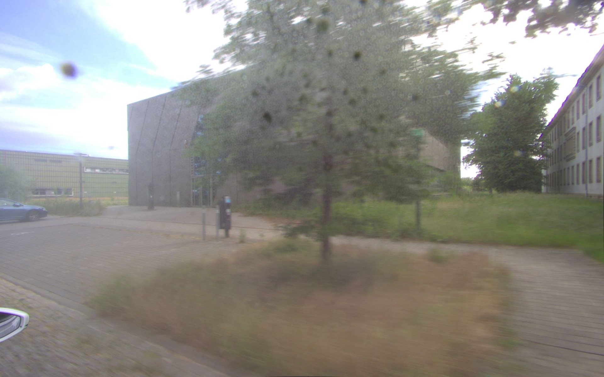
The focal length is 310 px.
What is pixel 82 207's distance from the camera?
21.9m

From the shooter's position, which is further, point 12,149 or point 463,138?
point 12,149

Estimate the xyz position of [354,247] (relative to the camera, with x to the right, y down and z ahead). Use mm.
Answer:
(1286, 1278, 7703)

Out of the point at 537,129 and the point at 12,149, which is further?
the point at 12,149

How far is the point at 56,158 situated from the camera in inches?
2782

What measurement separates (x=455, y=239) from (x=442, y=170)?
71.8 ft

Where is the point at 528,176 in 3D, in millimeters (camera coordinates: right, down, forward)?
(29280, -2179, 40009)

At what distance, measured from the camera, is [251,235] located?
416 inches

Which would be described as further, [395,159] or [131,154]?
[131,154]

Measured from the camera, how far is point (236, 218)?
16502 millimetres

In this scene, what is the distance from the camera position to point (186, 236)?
35.6ft

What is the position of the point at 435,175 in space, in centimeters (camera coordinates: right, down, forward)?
(246, -34, 573)

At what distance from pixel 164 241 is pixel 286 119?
6851mm

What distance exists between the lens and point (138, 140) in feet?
100

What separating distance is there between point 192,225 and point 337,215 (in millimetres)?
9881

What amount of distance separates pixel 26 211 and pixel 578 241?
24.8 m

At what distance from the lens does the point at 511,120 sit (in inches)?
1573

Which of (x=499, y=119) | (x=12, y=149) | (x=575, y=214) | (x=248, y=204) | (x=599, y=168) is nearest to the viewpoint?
(x=499, y=119)

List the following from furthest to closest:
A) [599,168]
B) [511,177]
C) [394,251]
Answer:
[511,177] > [599,168] > [394,251]

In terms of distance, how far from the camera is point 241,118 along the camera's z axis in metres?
4.85

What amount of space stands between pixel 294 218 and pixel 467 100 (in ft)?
37.8

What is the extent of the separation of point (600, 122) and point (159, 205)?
40250mm

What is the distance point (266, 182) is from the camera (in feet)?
16.0
